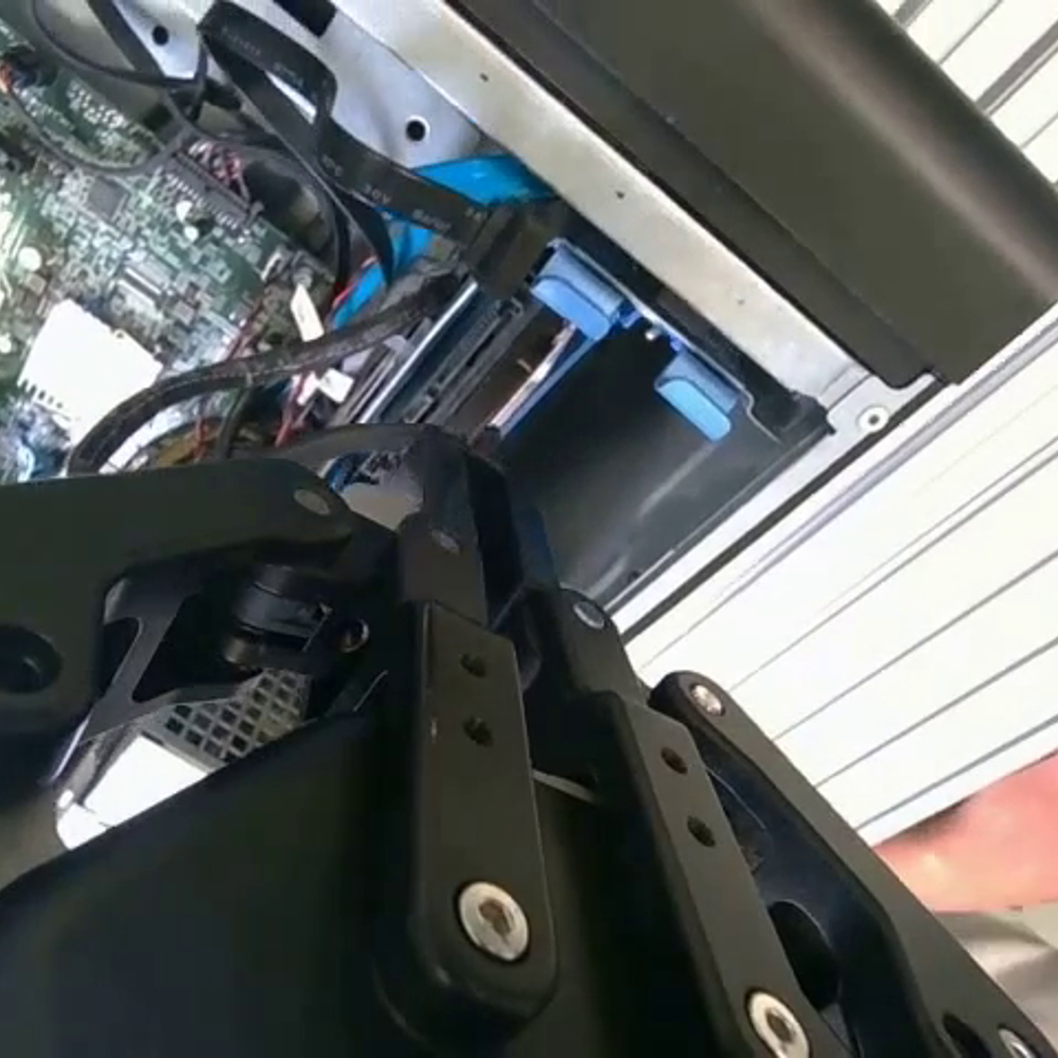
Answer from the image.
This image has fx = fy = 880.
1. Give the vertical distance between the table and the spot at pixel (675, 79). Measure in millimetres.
About 159 mm.
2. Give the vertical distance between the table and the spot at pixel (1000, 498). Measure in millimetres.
About 0 mm.
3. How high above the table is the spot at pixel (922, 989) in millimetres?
About 258 mm.
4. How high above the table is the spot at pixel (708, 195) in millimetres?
About 158 mm.
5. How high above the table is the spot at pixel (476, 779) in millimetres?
About 255 mm.
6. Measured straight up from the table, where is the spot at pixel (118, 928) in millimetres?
About 276 mm.
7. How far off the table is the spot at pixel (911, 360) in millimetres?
About 159 mm.
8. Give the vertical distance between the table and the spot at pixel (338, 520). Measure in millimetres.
About 217 mm.
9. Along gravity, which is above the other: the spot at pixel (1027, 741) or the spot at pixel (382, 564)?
The spot at pixel (382, 564).
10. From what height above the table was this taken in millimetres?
About 309 mm.
